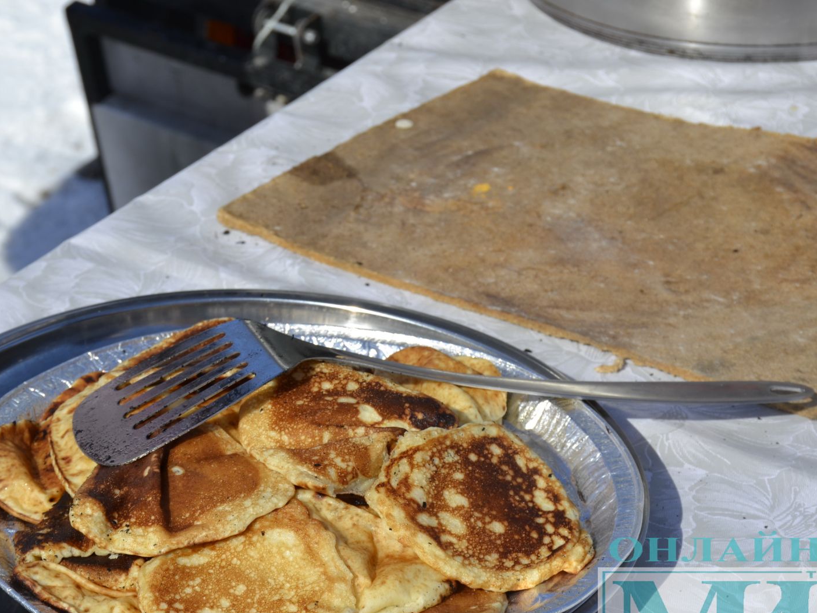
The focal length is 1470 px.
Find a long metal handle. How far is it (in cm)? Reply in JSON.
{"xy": [598, 388], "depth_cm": 72.2}
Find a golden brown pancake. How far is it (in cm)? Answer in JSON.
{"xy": [178, 496], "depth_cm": 67.5}
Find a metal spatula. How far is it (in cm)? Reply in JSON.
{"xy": [275, 353], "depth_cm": 73.0}
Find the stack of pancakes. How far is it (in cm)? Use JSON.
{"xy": [290, 511], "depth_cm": 66.5}
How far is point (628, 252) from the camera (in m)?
0.921
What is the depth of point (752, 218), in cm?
95.0
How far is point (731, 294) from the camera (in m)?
0.877
